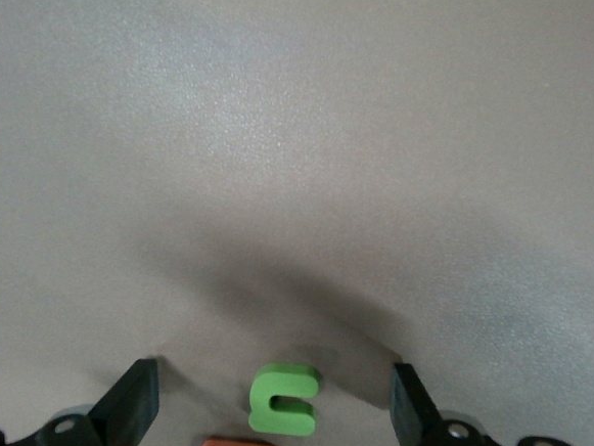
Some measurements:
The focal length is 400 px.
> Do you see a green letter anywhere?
Yep.
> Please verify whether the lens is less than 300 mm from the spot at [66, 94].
Yep.
